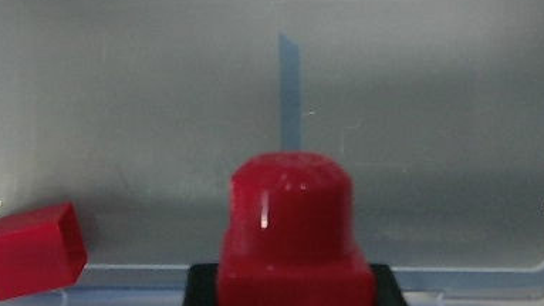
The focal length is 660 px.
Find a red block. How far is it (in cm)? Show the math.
Location: (31, 251)
Endpoints: (7, 216), (26, 294)
Apparent span = sqrt((26 - 7)**2 + (294 - 216)**2) = 80 px
Physical span ~ 3.8 cm
Depth = focal length * physical span / apparent span = 660 * 3.8 / 80 = 31.4 cm
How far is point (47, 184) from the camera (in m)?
0.328
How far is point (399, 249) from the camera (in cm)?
33.5
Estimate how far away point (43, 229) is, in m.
0.298
